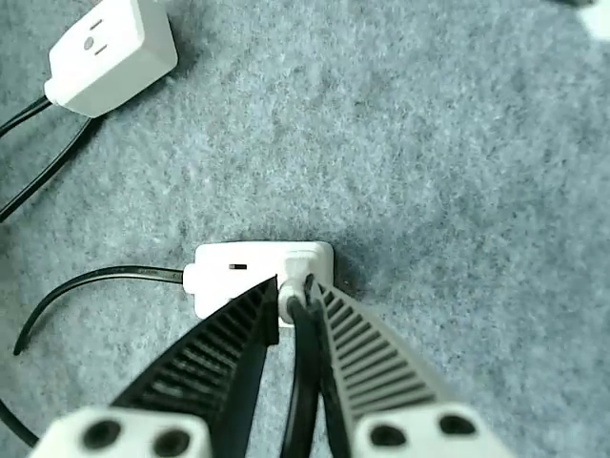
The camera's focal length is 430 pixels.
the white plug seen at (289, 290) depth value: 5.4 in
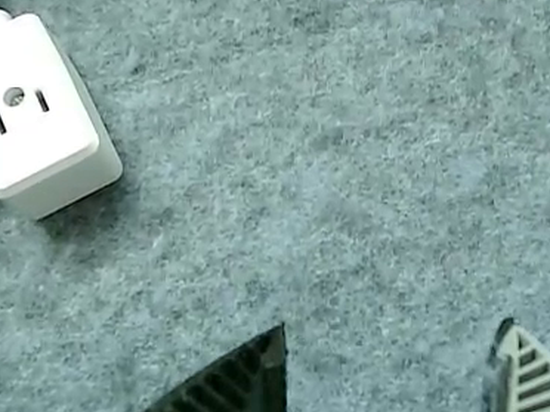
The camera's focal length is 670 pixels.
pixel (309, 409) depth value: 6.4 in
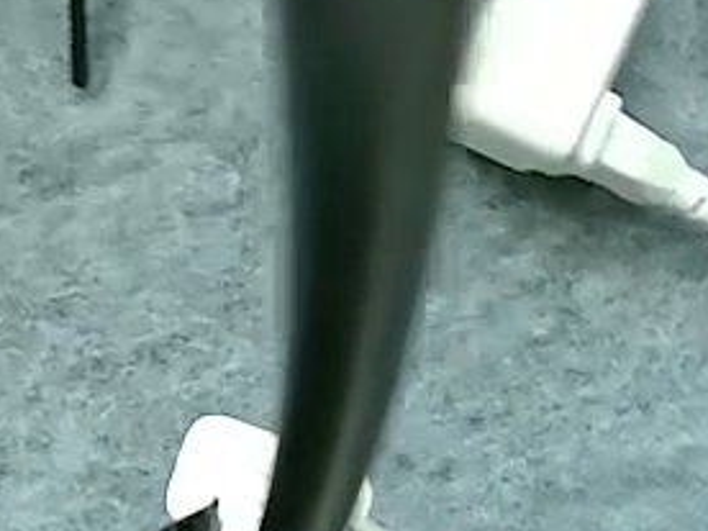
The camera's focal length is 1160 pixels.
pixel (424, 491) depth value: 9.1 in
